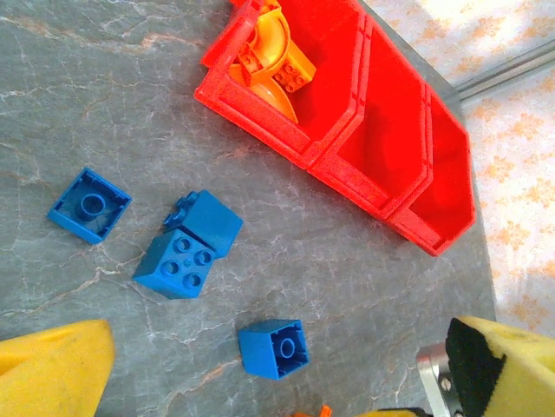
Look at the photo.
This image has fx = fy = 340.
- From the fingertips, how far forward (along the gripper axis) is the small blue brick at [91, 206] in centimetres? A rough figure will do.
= 11
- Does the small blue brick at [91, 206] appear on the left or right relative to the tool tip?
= left
